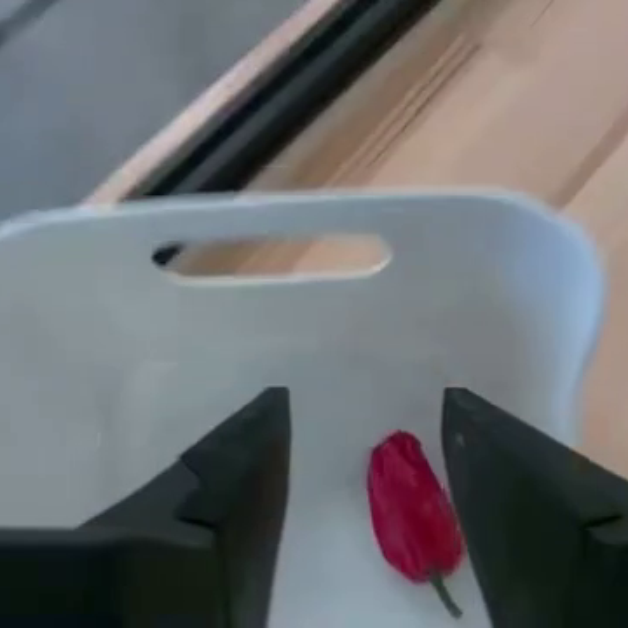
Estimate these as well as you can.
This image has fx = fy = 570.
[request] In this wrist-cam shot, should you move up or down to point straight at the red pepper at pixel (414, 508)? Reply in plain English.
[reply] Down, toward the red pepper at pixel (414, 508).
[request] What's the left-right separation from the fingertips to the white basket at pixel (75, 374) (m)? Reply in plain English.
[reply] My estimate is 0.081 m to the left.
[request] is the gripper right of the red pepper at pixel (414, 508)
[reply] No
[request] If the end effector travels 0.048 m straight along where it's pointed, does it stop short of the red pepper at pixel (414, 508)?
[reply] No
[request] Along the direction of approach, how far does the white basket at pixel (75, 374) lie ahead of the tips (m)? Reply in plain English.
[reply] The white basket at pixel (75, 374) is 0.051 m ahead.
